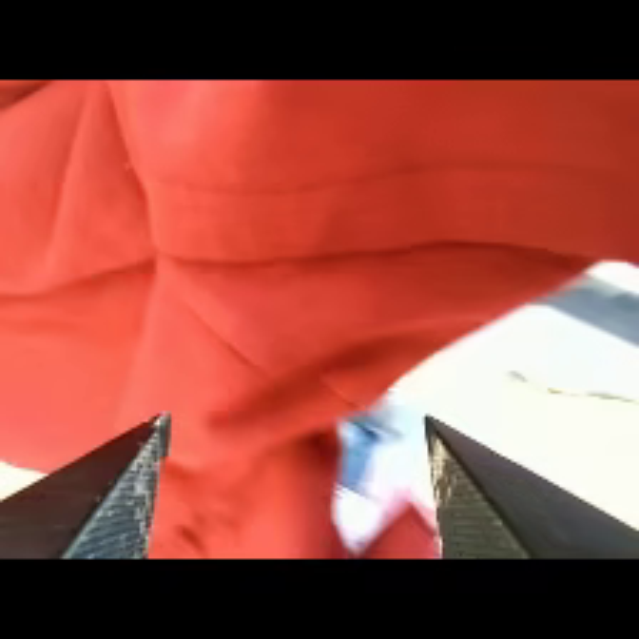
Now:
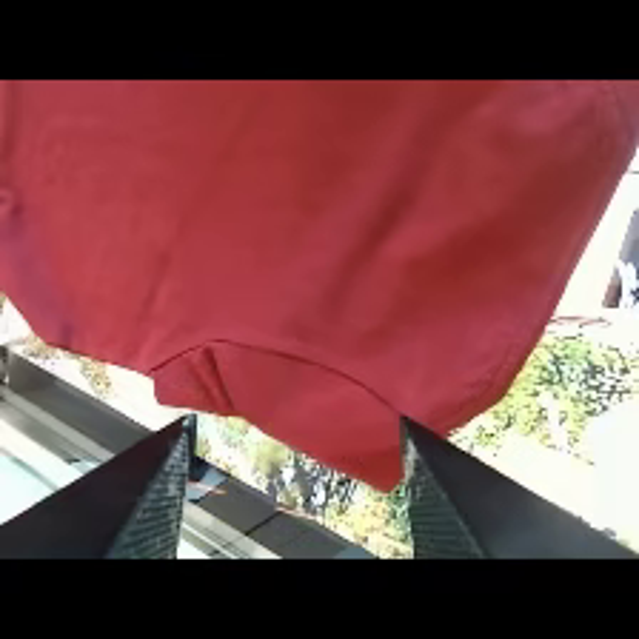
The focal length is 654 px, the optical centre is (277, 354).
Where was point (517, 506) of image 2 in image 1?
on the gripper
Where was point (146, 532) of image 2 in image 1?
on the gripper
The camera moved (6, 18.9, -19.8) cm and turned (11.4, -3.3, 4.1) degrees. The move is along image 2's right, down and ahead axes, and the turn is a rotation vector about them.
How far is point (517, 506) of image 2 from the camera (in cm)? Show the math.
In image 1: it moves with the camera, so can't triangulate
Depth ≈ 11.5 cm
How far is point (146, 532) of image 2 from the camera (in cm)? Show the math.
In image 1: it moves with the camera, so can't triangulate
Depth ≈ 13.1 cm
